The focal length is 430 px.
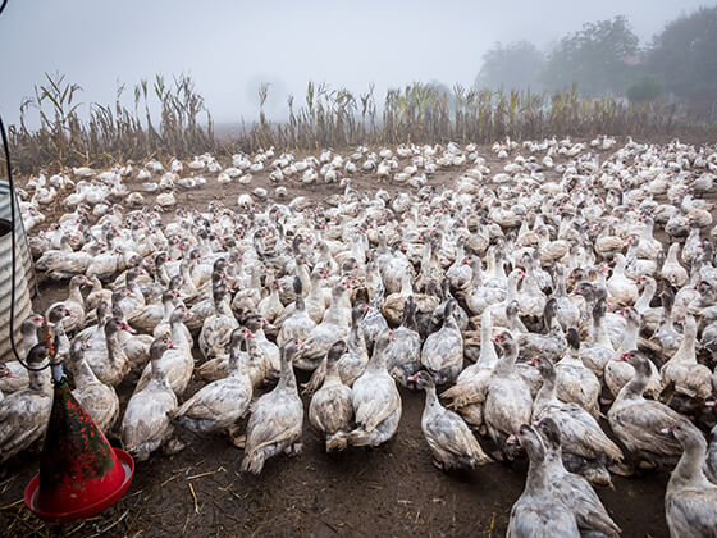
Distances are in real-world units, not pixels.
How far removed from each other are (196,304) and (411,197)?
8.63 meters

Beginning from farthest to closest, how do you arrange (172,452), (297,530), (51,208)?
(51,208) > (172,452) > (297,530)

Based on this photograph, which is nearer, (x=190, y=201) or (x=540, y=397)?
(x=540, y=397)

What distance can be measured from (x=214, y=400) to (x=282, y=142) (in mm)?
17690

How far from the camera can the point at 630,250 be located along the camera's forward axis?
25.3 feet

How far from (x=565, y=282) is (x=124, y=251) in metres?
7.73

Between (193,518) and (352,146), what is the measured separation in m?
19.3

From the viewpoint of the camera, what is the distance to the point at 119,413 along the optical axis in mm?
4567

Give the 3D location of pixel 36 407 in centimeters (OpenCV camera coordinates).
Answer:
(-293, 126, 384)

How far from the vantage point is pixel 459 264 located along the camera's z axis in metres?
7.44

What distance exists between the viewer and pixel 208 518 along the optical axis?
11.5 feet

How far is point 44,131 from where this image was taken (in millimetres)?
15438

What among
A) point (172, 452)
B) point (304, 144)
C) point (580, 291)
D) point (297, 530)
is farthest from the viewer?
point (304, 144)

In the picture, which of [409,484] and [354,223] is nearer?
[409,484]

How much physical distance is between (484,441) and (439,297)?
8.06 ft

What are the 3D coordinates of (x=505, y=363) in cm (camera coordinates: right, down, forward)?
(148, 95, 434)

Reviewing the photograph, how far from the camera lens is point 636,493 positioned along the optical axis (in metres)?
3.72

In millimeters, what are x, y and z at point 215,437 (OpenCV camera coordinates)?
(-1466, 1725, 4365)

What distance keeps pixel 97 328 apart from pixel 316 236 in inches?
192

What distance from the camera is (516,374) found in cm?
447

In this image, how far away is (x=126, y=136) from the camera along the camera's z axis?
56.6ft

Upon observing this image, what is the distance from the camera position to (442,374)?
5.00 metres
